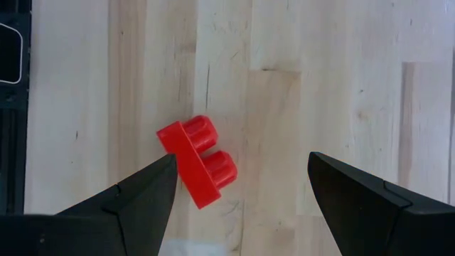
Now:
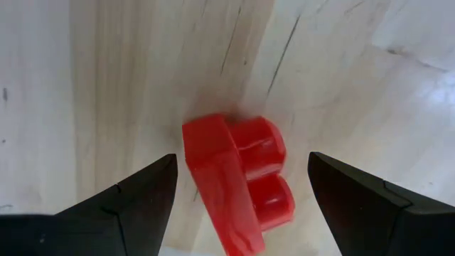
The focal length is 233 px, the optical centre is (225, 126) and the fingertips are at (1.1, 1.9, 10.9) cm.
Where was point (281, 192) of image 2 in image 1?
[225, 160]
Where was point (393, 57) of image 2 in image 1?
[267, 72]
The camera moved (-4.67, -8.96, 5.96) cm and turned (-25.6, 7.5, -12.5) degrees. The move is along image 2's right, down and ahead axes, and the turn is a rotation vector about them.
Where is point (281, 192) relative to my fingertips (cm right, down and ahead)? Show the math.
Match in image 1: (225, 160)
Lens distortion: small
With the camera's turn undone = (225, 160) rotated by (25.6, -7.5, 12.5) degrees = (198, 50)
Shift in y = 50 - 192 = -142 px
Pixels from centre = 50 - 126 = -76 px
Depth = (focal length * move down - pixels from centre * move ahead) / shift = (233 * (-8.96) - (-76) * 5.96) / (-142) = (-2087.68 - (-452.96)) / (-142) = -1634.72 / (-142) = 11.5 cm
Right of the camera = (x - centre x) * depth / focal length = (281 - 225) * 11.5 / 233 = 2.8 cm
Down from the camera = (y - centre y) * depth / focal length = (192 - 126) * 11.5 / 233 = 3.3 cm
Offset = (right, down, depth) - fingertips = (2.8, 3.3, 11.5) - (1.1, 1.9, 10.9) = (1.7, 1.4, 0.6) cm
Between the fingers? maybe
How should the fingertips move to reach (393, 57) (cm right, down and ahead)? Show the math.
Match in image 1: (267, 72)
Lens distortion: small
With the camera's turn undone = (267, 72) rotated by (25.6, -7.5, 12.5) degrees = (268, -46)
Shift in x = 268 - 393 = -125 px
Pixels from centre = 268 - 225 = 43 px
Depth = (focal length * move right - pixels from centre * move ahead) / shift = (233 * (-4.67) - 43 * 5.96) / (-125) = (-1088.11 - 256.28) / (-125) = -1344.39 / (-125) = 10.8 cm
Right of the camera ≈ 7.9 cm
Down from the camera ≈ -3.3 cm
Offset = (right, down, depth) - fingertips = (7.9, -3.3, 10.8) - (1.1, 1.9, 10.9) = (6.8, -5.2, -0.1) cm
Between the fingers? no
